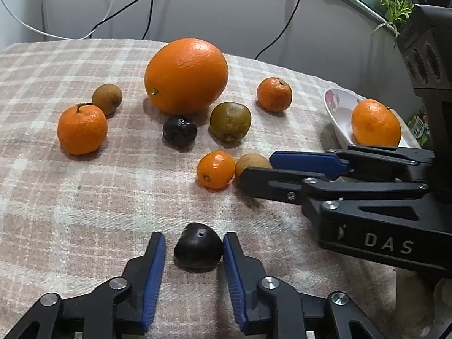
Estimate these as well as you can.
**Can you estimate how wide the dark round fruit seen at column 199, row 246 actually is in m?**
0.023 m

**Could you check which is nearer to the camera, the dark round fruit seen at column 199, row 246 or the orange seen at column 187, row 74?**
the dark round fruit

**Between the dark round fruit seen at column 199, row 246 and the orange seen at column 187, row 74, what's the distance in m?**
0.117 m

